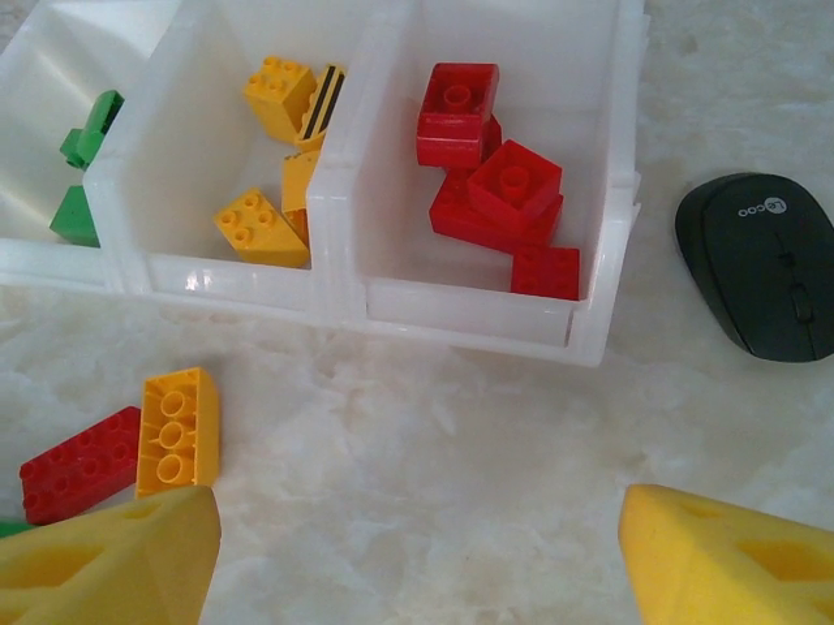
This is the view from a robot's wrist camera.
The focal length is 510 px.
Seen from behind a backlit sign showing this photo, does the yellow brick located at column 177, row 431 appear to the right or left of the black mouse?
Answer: right
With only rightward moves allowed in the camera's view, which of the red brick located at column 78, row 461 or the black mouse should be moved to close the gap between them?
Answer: the red brick
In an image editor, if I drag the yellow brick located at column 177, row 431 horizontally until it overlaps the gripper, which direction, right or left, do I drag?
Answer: right
